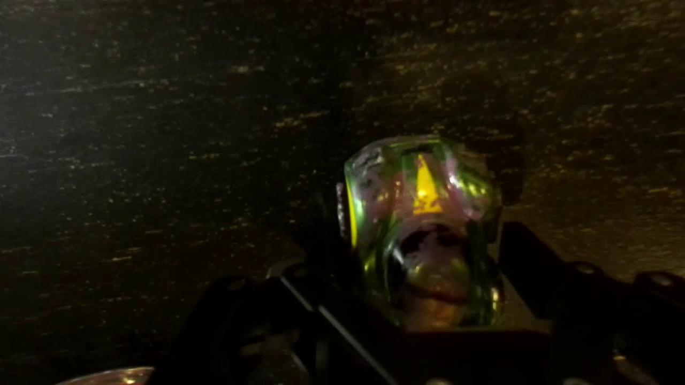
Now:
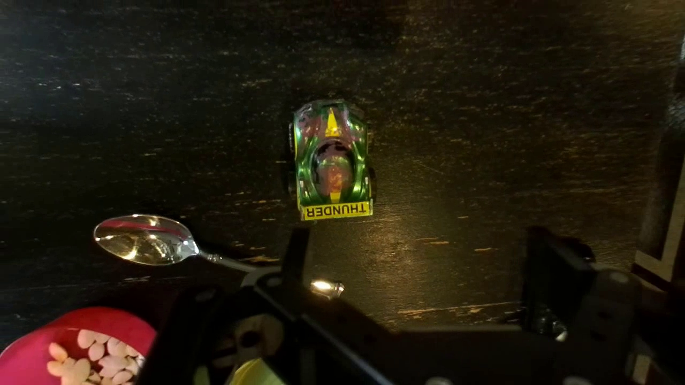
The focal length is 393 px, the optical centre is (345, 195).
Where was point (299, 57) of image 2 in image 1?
[378, 65]
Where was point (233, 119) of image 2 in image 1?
[263, 187]
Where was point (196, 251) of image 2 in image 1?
out of view
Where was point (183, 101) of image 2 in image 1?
[172, 163]
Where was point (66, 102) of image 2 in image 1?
out of view
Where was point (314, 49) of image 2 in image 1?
[407, 49]
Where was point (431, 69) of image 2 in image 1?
[621, 67]
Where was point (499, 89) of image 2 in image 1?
out of view
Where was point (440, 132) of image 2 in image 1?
[631, 179]
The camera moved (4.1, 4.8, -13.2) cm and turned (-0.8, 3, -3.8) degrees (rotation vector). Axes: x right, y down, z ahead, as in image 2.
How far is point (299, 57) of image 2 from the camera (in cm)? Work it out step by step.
Match in image 1: (378, 65)
Lens distortion: small
Corrected for the turn = (378, 65) rotated by (0.8, -3, 3.8) degrees = (366, 61)
Parallax in x = 366 - 299 = 67 px
Pixels from centre = 366 - 345 = 21 px
Depth = (focal length * move right - pixels from centre * move ahead) / parallax = (393 * 4.1 - 21 * (-13.2)) / 67 = (1611.3 - (-277.2)) / 67 = 1888.5 / 67 = 28.2 cm
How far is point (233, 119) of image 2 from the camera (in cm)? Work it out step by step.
Match in image 1: (263, 187)
Lens distortion: small
Corrected for the turn = (263, 187) rotated by (0.8, -3, 3.8) degrees = (242, 175)
Parallax in y = 175 - 119 = 56 px
Pixels from centre = 175 - 195 = -20 px
Depth = (focal length * move down - pixels from centre * move ahead) / parallax = (393 * 4.8 - (-20) * (-13.2)) / 56 = (1886.4 - 264) / 56 = 1622.4 / 56 = 29.0 cm
